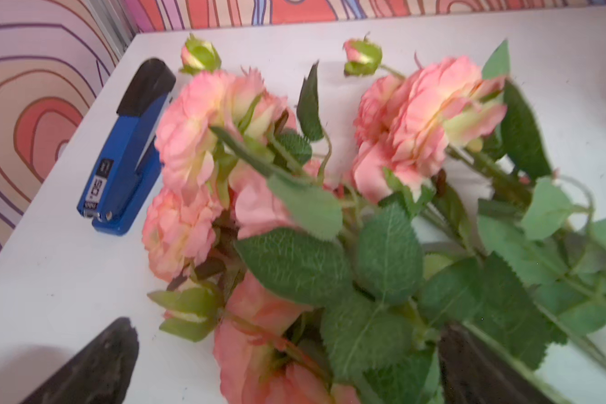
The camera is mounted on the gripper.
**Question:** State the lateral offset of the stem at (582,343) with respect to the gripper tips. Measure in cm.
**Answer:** right 17.5

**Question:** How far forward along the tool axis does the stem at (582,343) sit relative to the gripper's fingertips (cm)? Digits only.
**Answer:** 5.2

